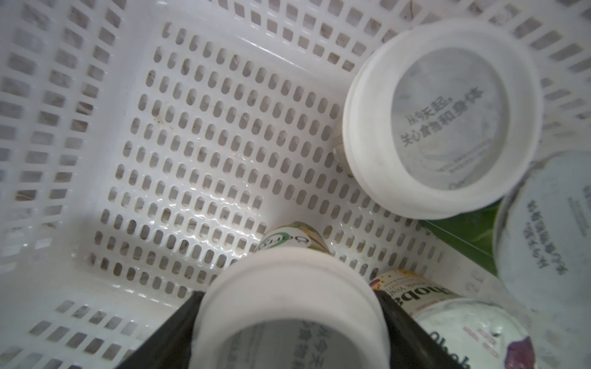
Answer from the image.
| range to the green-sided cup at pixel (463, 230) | 11 cm |
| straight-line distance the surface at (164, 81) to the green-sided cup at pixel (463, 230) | 20 cm |
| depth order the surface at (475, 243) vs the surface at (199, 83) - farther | the surface at (199, 83) |
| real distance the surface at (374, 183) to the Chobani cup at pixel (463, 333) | 10 cm |
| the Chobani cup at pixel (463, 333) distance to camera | 11 cm |
